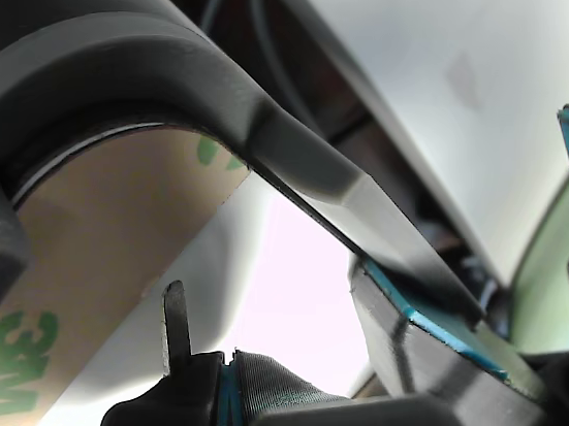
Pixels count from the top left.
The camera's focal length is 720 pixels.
The spot at (496, 186) is at a depth of 415 mm.
From the lens, the spot at (111, 272) is about 105 mm away.
The scene depth at the spot at (478, 160) is 382 mm.
The spot at (289, 39) appears at a camera distance of 243 mm.
The spot at (537, 295) lies at roughly 527 mm from the camera.
